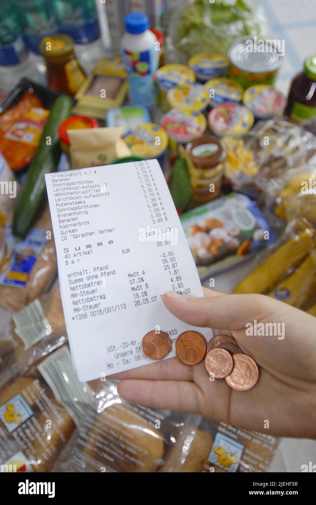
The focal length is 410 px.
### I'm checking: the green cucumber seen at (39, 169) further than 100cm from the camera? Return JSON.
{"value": false}

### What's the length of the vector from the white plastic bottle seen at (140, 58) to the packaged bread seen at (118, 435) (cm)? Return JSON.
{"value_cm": 60.1}

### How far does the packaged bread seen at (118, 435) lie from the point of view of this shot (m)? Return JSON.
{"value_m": 0.537}

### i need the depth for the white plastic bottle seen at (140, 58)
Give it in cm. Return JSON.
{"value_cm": 71.7}

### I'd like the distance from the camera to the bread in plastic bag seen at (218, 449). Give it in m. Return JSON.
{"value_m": 0.534}

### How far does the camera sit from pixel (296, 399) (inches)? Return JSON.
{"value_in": 18.4}

